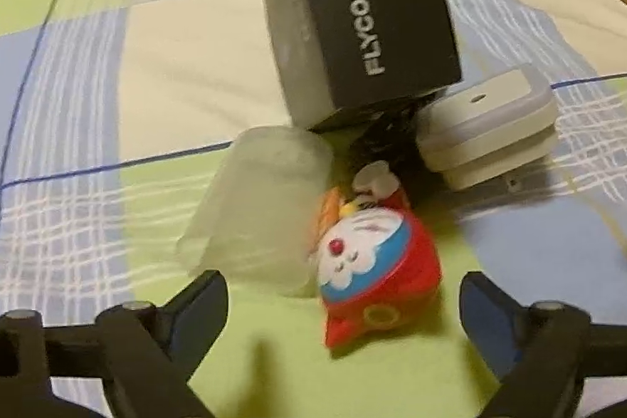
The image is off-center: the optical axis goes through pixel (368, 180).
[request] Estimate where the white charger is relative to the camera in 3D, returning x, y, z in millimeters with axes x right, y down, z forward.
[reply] (57, -8, 217)
